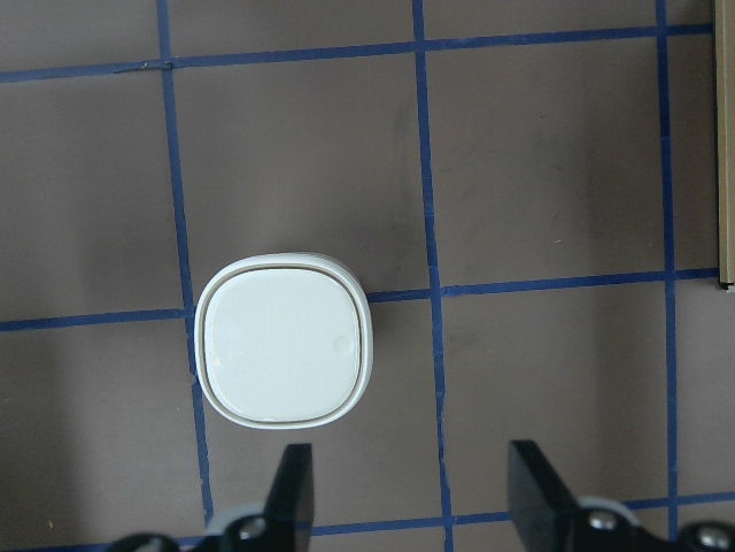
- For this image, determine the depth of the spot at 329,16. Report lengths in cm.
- 50.3 cm or so.
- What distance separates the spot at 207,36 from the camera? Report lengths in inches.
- That's 19.7 in.
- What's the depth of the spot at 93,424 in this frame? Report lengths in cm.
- The spot at 93,424 sits about 53.3 cm away.
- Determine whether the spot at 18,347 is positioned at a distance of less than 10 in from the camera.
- No.
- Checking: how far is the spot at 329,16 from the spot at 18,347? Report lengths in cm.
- I get 44.3 cm.
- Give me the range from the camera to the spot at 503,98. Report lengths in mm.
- I'd estimate 514 mm.
